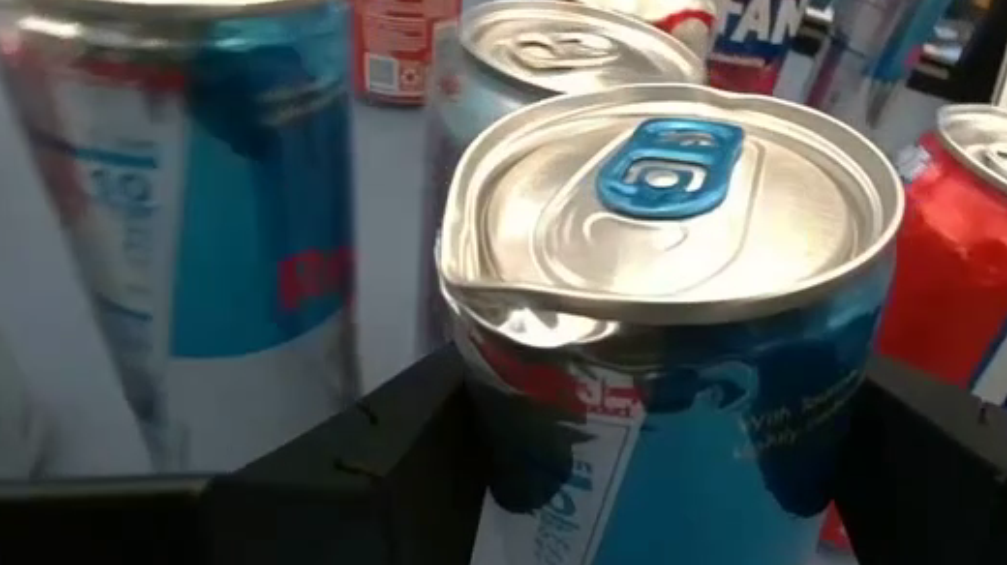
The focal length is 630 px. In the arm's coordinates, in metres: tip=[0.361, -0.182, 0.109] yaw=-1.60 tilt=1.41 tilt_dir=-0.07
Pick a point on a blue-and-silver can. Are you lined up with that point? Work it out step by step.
Blue-and-silver can: at (667, 277)
Going straight down, the gripper lands at: (650, 353)
Error right in the image ≈ -0.012 m, after correcting for the viewing angle (in raw pixels, the point is right of the landing spot)
Error up in the image ≈ -0.032 m, after correcting for the viewing angle (in raw pixels, the point is above the landing spot)
Image right, in the arm's axes = (cos(yaw), sin(yaw)) = (cos(-1.60), sin(-1.60)) = (-0.029, -1.000)
Image up, in the arm's axes = (-sin(yaw), cos(yaw)) = (1.000, -0.029)
Move = error right · image right + error up · image up = -0.012 · (-0.029, -1.000) + (-0.032) · (1.000, -0.029) = (-0.032, 0.013) m
Goal = tip + move = (0.361, -0.182) + (-0.032, 0.013) = (0.329, -0.169) m
Length of the move = √((-0.032)² + 0.013²) = 0.035 m
Lined up (within 0.02 m)? 0.035 ≥ 0.02, so no
